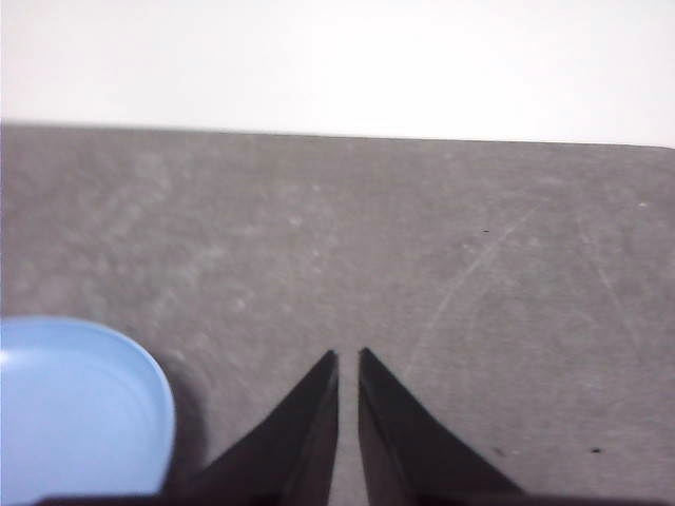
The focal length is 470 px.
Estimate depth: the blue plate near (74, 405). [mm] 263
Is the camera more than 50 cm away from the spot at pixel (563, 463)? No.
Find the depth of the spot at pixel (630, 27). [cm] 62.4
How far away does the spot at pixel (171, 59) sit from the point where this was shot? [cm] 64.9
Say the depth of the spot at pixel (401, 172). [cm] 59.3
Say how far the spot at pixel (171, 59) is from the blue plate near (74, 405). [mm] 526
